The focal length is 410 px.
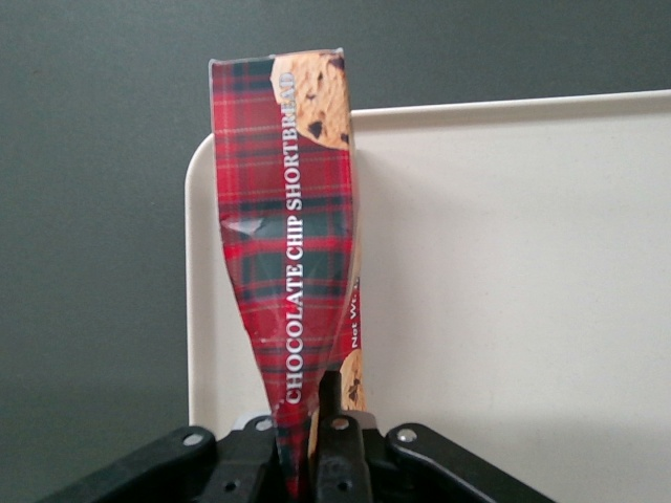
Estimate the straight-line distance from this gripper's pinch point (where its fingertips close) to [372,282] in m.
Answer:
0.064

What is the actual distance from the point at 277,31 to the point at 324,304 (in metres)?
0.180

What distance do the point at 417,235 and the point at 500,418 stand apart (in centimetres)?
9.8

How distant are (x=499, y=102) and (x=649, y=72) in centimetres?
7.5

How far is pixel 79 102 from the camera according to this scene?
0.223 meters

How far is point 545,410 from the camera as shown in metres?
0.196

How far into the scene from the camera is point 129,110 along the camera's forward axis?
0.220 metres

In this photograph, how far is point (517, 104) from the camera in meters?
0.199

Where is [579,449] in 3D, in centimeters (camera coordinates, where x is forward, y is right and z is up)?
(19.4, 11.6, -9.2)

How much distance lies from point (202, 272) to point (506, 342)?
0.510 ft

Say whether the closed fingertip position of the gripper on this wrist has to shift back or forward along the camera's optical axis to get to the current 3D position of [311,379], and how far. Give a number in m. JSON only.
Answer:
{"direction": "back", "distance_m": 0.069}

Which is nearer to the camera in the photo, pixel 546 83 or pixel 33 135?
pixel 546 83

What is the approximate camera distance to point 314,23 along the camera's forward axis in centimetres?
21.3

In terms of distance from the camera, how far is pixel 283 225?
0.316ft

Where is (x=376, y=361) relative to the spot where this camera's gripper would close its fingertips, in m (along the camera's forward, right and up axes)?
(0.039, 0.031, 0.001)

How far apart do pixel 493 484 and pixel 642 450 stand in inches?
6.18

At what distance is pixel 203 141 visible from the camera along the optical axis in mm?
208

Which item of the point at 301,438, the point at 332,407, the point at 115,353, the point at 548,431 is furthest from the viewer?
the point at 115,353

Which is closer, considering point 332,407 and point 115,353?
point 332,407

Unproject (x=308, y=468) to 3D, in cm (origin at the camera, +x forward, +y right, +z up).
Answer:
(9.5, -0.7, -5.0)

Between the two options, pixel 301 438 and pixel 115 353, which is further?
pixel 115 353

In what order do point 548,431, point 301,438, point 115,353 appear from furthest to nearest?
point 115,353
point 548,431
point 301,438

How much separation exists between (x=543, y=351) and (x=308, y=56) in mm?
173

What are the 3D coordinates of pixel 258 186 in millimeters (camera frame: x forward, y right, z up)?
(98, -19, 17)

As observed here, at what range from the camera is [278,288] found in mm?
94

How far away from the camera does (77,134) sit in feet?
0.728

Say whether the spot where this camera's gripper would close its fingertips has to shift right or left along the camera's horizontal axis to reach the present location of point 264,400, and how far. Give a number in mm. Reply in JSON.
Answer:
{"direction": "left", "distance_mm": 26}
